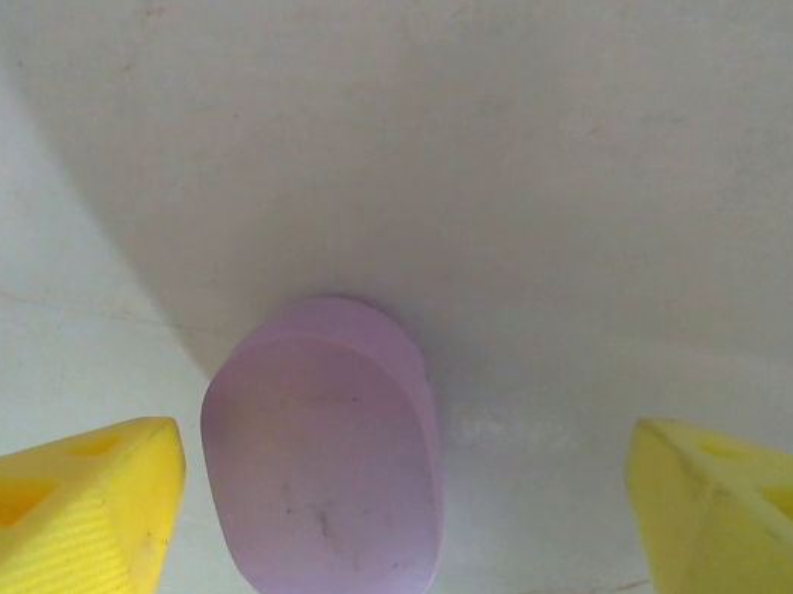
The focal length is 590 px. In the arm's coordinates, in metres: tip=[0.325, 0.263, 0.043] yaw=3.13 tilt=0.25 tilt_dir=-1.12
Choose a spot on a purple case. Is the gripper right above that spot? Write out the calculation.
Purple case: at (322, 463)
Going straight down, the gripper lands at: (406, 443)
Error right in the image ≈ -0.014 m
Error up in the image ≈ -0.004 m
Image right, in the arm's axes = (cos(yaw), sin(yaw)) = (cos(3.13), sin(3.13)) = (-1.000, 0.012)
Image up, in the arm's axes = (-sin(yaw), cos(yaw)) = (-0.012, -1.000)
Move = error right × image right + error up × image up = -0.014 × (-1.000, 0.012) + (-0.004) × (-0.012, -1.000) = (0.014, 0.004) m
Goal = tip + move = (0.325, 0.263) + (0.014, 0.004) = (0.339, 0.267) m
Distance to move = √(0.014² + 0.004²) = 0.015 m
Lined up (within 0.02 m)? 0.015 < 0.02, so yes
